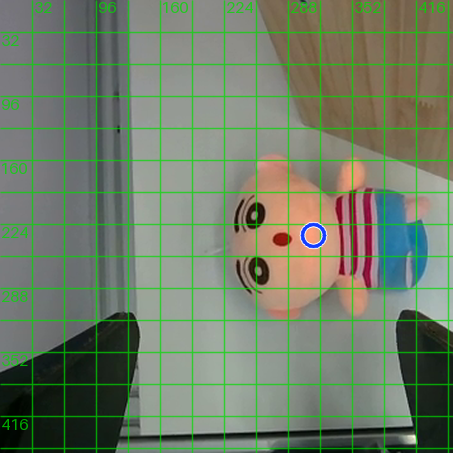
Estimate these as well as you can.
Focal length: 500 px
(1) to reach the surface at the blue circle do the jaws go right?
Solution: yes
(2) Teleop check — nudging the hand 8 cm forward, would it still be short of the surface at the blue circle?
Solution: yes
